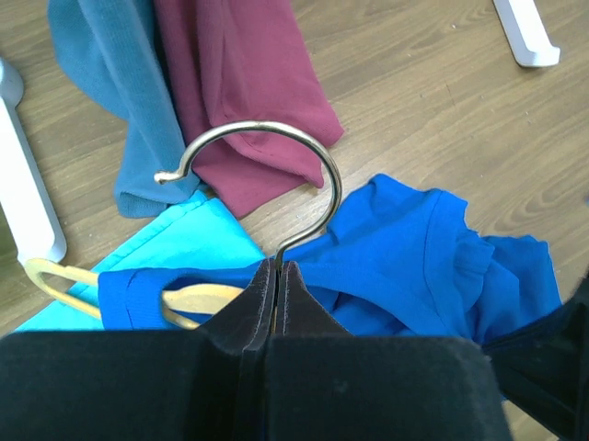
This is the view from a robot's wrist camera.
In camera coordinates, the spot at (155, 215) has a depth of 32 centimeters.
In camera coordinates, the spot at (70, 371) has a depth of 3 centimeters.
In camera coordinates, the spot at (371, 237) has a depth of 29 centimeters.
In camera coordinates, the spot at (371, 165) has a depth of 36 centimeters.
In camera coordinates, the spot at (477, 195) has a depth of 37 centimeters.
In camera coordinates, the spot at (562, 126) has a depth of 39 centimeters.
